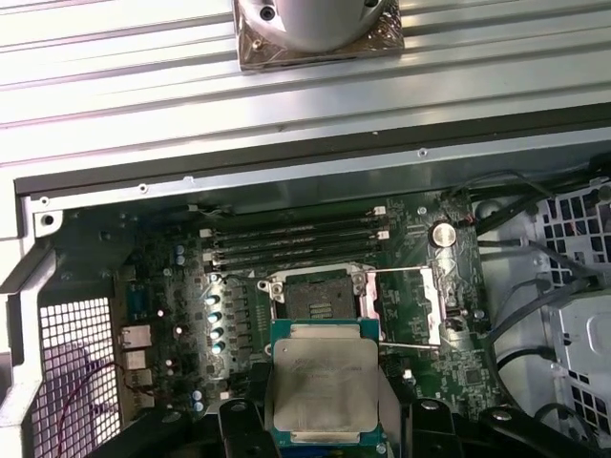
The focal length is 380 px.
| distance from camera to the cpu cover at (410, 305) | 324 millimetres |
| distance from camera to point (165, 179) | 186 millimetres |
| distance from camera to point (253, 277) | 328 millimetres |
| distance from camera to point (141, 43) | 372 millimetres |
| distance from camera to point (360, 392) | 154 millimetres |
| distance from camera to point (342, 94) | 365 millimetres |
